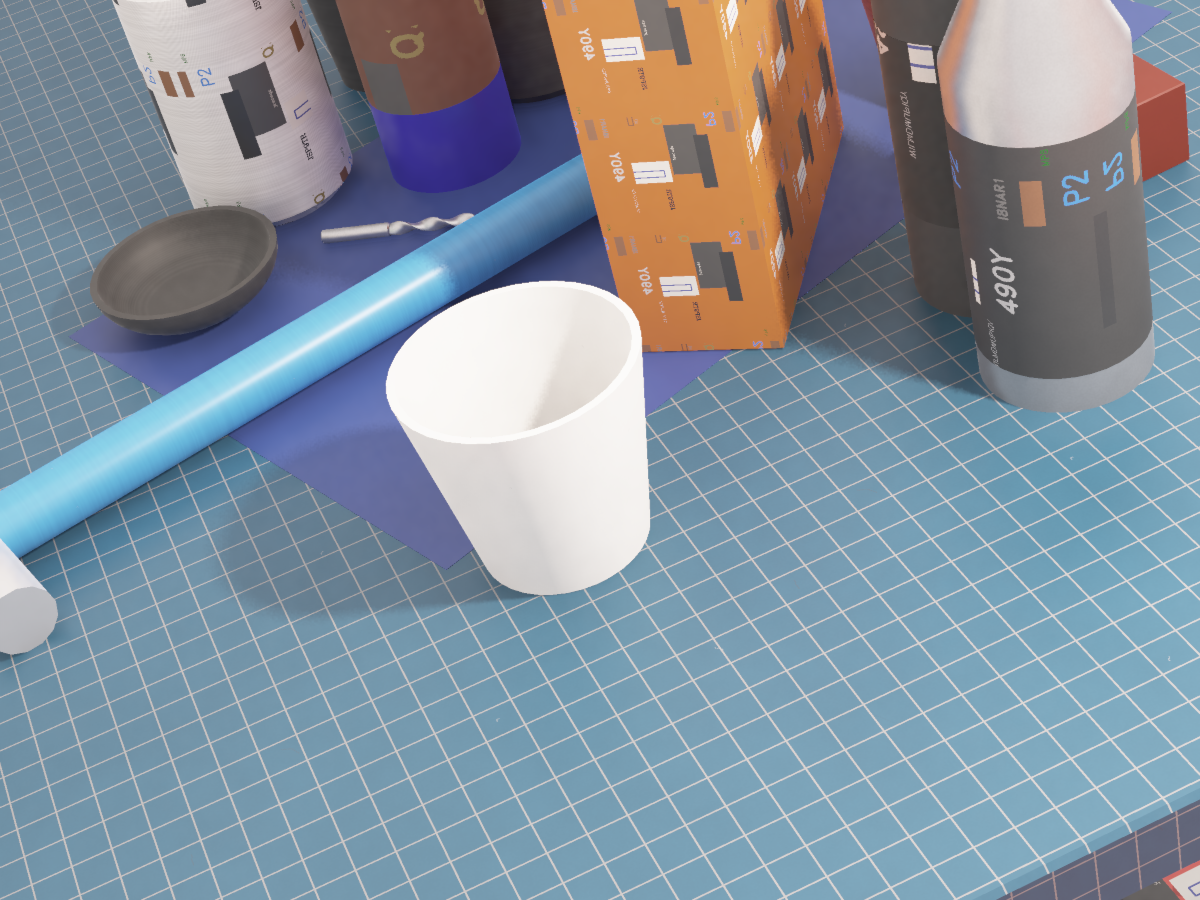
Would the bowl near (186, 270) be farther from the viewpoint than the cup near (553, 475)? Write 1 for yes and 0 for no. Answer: 1
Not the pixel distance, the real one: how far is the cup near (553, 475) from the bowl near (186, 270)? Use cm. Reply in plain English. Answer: About 31.1 centimetres, straight-line.
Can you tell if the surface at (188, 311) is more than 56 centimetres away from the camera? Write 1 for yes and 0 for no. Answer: 1
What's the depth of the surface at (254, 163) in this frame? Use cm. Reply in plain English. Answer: It's roughly 94.9 centimetres from the lens.
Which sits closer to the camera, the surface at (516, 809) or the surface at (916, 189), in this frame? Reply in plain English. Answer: Should be the surface at (516, 809).
